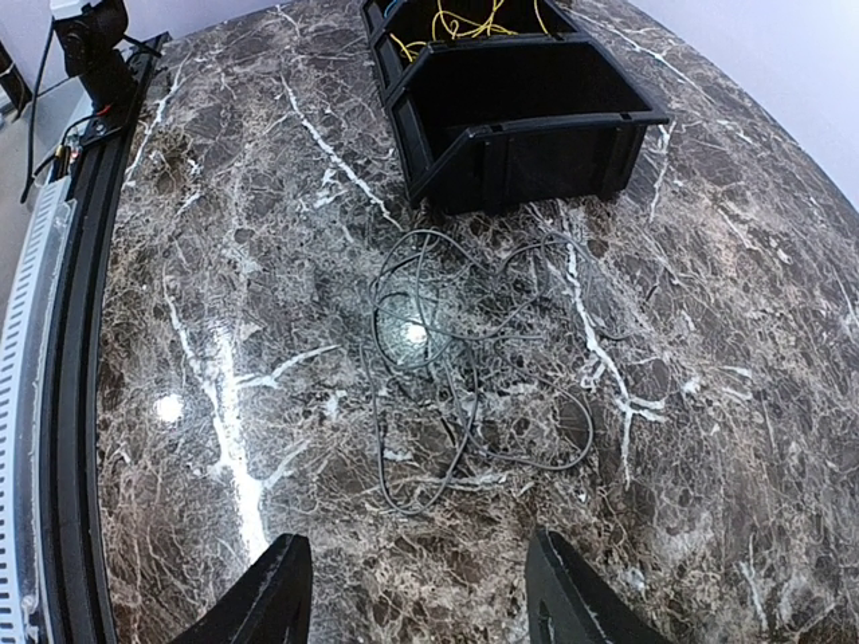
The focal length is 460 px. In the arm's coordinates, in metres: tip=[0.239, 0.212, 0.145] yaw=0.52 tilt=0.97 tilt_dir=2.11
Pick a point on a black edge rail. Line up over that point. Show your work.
Black edge rail: pixel (73, 556)
Going straight down, the gripper lands at: (428, 561)
Error right in the image: about -0.225 m
Error up in the image: about -0.025 m
Image right, in the arm's axes = (cos(yaw), sin(yaw)) = (cos(0.52), sin(0.52)) = (0.868, 0.497)
Image up, in the arm's axes = (-sin(yaw), cos(yaw)) = (-0.497, 0.868)
Move = error right * image right + error up * image up = -0.225 * (0.868, 0.497) + (-0.025) * (-0.497, 0.868) = (-0.183, -0.134) m
Goal = tip + move = (0.239, 0.212) + (-0.183, -0.134) = (0.056, 0.078) m
Distance to move = sqrt((-0.183)^2 + (-0.134)^2) = 0.227 m
Already lined up (within 0.02 m)? 0.227 >= 0.02, so no
